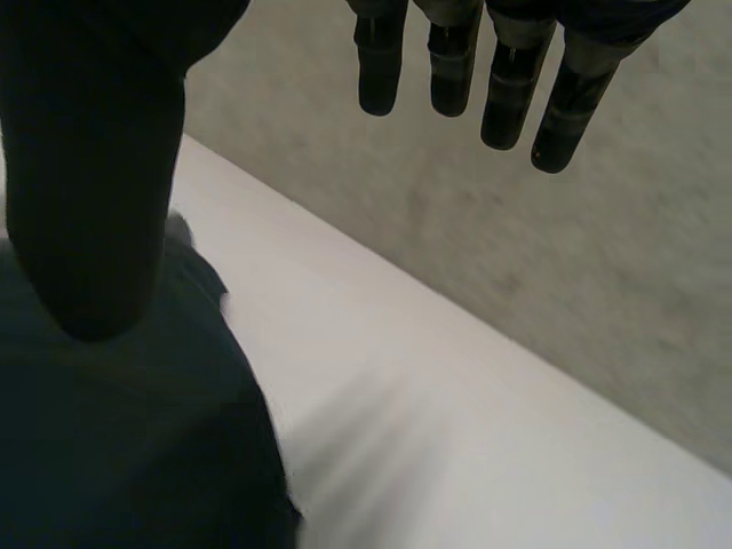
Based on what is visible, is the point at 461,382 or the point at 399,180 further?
the point at 399,180

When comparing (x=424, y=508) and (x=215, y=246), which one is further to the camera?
(x=215, y=246)

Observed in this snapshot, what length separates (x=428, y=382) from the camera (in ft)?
1.750

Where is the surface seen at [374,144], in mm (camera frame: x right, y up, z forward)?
(20, 198, 708)

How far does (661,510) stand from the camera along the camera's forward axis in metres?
0.499

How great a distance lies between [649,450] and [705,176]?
34.3 centimetres

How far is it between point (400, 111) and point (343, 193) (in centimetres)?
16.0

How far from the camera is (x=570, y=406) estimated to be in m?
0.582

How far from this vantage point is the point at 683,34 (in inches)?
19.98

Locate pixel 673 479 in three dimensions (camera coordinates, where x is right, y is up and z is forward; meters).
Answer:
(0.376, -0.253, 0.539)

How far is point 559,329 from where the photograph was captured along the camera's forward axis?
24.89 inches

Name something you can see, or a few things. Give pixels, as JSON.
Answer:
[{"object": "shorts", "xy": [127, 447]}]

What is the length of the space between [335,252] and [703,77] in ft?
1.649

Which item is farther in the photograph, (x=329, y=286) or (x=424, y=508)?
(x=329, y=286)

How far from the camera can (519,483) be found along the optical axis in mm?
468

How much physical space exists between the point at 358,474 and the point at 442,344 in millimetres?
228

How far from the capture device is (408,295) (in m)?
0.663

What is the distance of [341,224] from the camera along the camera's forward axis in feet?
2.497
